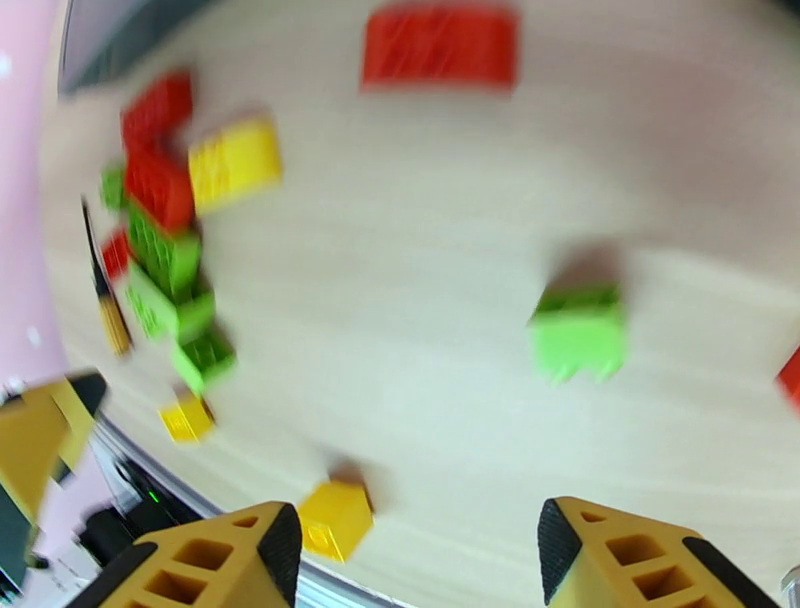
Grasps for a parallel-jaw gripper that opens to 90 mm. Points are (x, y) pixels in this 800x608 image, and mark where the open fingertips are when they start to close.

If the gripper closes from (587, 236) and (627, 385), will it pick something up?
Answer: Yes

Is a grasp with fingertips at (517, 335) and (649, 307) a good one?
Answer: Yes

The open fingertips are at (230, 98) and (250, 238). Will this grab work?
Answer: Yes

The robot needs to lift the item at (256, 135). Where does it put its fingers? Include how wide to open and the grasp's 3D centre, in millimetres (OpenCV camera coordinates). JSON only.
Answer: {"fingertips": [[231, 119], [249, 214]], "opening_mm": 54, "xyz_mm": [-90, -78, 196]}

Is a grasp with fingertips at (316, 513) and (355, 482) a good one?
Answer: Yes

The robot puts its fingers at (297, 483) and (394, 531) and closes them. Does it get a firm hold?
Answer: Yes

